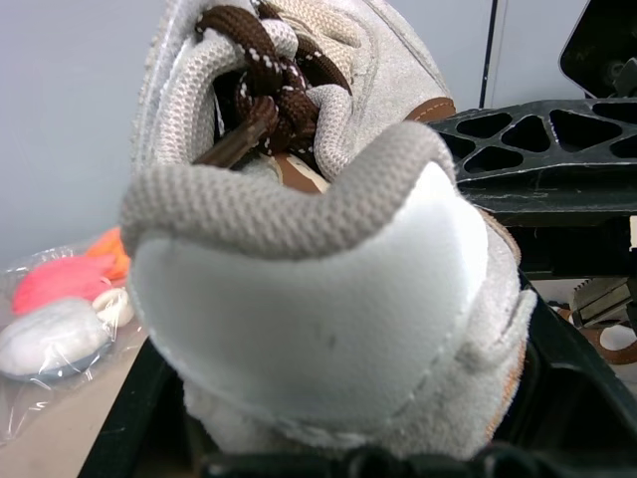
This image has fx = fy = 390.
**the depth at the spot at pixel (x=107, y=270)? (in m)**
0.466 m

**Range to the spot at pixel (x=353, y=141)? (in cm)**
8.2 cm

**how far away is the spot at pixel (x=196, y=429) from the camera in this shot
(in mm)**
63 mm

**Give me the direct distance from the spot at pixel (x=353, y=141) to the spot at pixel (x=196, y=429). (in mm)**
60 mm

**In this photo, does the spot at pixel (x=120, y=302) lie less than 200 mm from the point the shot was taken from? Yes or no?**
no

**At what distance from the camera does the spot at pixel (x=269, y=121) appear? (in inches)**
2.7 in

